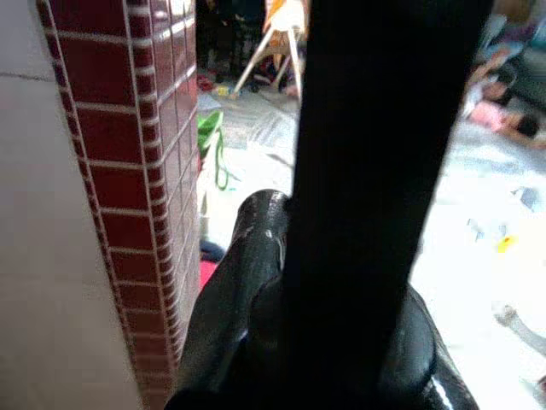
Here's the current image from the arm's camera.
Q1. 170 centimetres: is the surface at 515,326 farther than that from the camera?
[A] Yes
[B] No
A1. [B]

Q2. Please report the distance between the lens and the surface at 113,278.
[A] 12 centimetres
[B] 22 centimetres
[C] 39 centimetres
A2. [C]

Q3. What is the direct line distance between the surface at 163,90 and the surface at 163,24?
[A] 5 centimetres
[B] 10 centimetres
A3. [A]

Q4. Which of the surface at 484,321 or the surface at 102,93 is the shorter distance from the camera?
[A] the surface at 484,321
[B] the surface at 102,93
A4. [B]

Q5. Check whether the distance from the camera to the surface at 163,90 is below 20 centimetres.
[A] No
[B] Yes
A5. [A]

